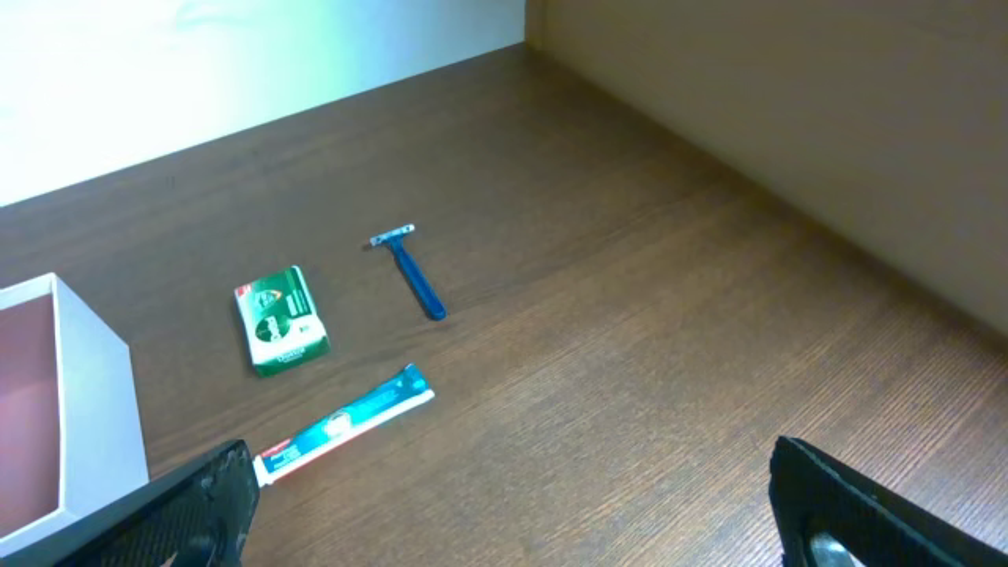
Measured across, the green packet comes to 5.6 cm.
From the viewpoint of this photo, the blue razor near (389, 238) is 50.0 cm away.
